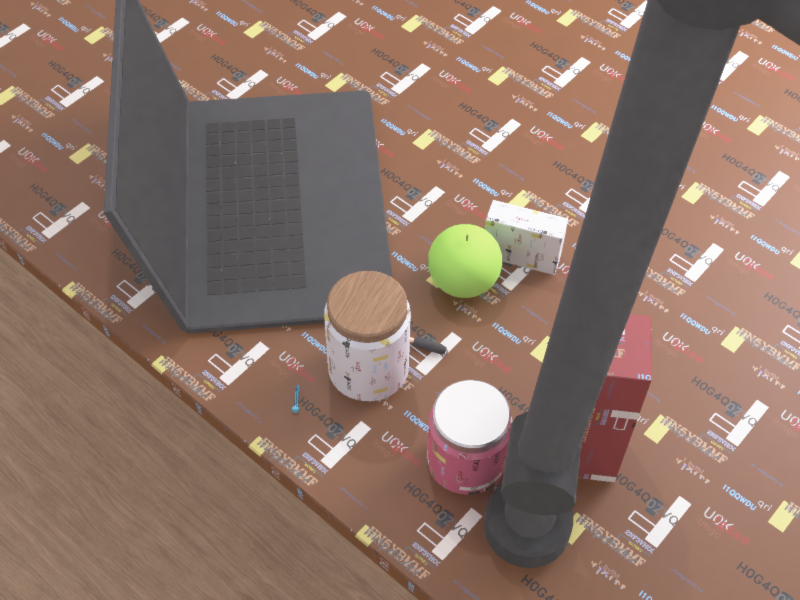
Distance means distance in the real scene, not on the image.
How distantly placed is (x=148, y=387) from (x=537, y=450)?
1.318m

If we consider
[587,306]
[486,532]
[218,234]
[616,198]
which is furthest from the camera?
[218,234]

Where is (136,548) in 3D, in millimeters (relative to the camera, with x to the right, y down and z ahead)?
(-448, 422, 1989)

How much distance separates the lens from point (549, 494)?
40.19 inches

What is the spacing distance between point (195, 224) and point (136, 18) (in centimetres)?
24.2

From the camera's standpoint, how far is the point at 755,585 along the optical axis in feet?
3.730

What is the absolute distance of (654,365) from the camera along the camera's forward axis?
1280 millimetres

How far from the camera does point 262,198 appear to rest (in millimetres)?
1393

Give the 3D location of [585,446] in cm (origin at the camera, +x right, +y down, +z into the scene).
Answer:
(18.1, 14.3, 114.4)

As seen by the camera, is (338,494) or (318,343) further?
(318,343)

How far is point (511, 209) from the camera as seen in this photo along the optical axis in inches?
51.80

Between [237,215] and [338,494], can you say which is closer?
[338,494]

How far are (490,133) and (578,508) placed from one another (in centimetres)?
51.7

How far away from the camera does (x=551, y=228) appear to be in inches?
51.21

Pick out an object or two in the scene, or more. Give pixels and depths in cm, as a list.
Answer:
- plug (428, 345): 127.9 cm
- jar (468, 437): 111.2 cm

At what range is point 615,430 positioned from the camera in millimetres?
1112

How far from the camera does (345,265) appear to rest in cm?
133.9

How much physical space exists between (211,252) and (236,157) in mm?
148
